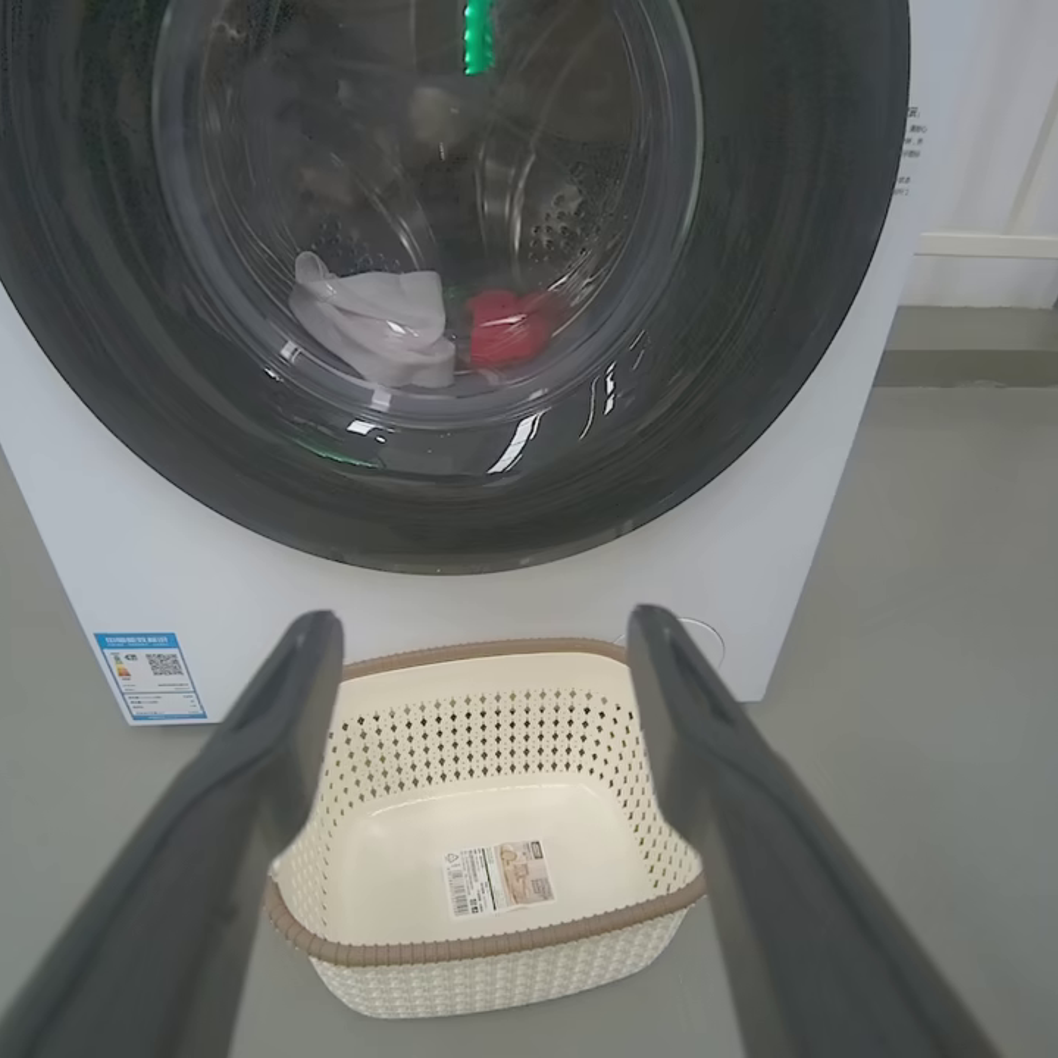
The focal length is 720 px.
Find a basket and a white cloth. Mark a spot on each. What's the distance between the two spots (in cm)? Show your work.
Basket: pixel (487, 883), depth ≈ 56.5 cm
White cloth: pixel (369, 313), depth ≈ 53.0 cm
Difference across the image ≈ 44.5 cm
Depth difference = 56.5 - 53.0 = 3.5 cm
Distance = sqrt(difference across the image^2 + depth difference^2) = sqrt(44.5^2 + 3.5^2) = 44.6 cm
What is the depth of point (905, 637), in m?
0.795
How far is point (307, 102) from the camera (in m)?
0.444
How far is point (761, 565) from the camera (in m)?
0.579
